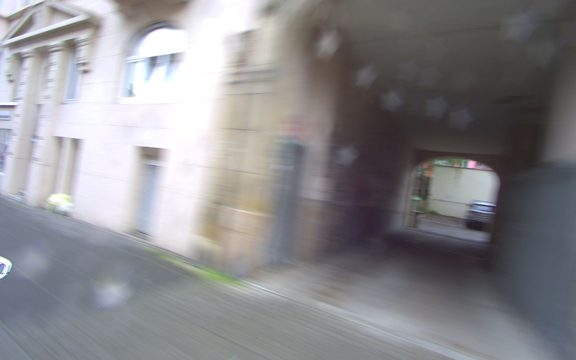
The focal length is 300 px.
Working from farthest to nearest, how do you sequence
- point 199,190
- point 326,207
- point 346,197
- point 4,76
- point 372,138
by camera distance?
point 4,76
point 372,138
point 346,197
point 326,207
point 199,190

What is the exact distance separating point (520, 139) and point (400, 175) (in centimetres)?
519

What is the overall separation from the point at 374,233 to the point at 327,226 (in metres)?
4.30

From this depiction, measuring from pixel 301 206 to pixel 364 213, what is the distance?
4.03 m

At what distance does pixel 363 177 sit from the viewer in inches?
327

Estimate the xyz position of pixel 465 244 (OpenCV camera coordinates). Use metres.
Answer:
(7.02, 2.17, 11.82)

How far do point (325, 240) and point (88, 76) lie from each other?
7.17m

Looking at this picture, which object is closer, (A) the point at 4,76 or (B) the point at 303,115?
(B) the point at 303,115

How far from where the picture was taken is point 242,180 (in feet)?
14.6

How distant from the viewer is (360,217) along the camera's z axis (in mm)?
8490

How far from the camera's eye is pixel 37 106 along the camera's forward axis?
9.52 metres

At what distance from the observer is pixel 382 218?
427 inches

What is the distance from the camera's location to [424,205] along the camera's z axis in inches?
963

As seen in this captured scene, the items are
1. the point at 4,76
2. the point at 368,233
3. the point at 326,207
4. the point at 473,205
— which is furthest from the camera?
the point at 473,205

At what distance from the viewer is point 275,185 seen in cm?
457

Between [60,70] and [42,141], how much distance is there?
2.00 meters

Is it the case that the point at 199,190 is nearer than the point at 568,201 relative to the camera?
No

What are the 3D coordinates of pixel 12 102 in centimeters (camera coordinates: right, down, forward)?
(-967, -288, 1032)

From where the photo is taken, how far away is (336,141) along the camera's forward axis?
639 cm

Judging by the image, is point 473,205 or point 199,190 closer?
point 199,190

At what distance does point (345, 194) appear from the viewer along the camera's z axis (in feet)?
23.7

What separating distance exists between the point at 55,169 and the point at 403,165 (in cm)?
1259

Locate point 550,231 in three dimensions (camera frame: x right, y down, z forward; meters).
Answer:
(3.25, 0.52, 3.68)
